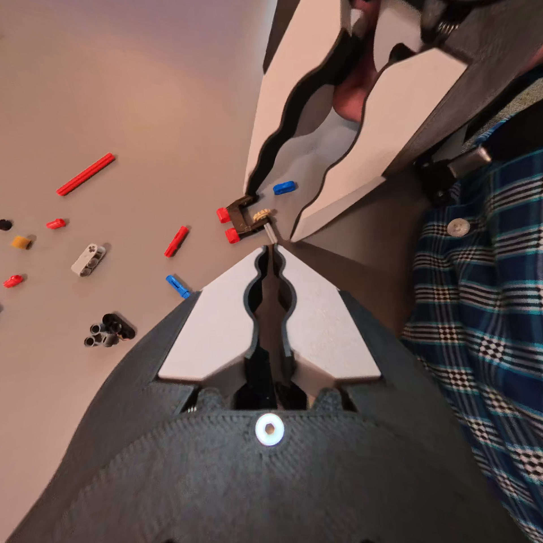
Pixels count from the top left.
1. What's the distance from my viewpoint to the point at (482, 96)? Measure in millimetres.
78
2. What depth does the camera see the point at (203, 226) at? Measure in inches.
6.3
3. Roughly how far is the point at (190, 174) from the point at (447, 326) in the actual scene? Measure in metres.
0.184
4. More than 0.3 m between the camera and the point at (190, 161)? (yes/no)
no
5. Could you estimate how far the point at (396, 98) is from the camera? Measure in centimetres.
9.0
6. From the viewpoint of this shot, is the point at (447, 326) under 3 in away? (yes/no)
no
